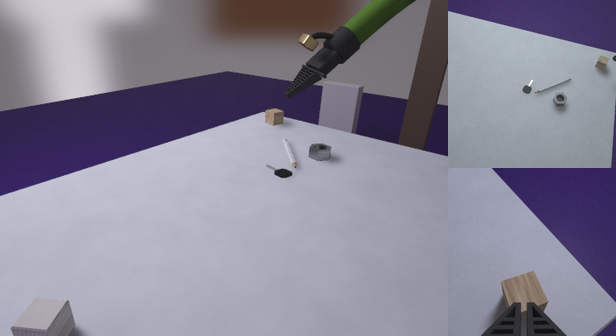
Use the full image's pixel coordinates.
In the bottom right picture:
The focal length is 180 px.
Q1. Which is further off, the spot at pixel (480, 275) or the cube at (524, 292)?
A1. The spot at pixel (480, 275).

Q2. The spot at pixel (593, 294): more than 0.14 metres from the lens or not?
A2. Yes.

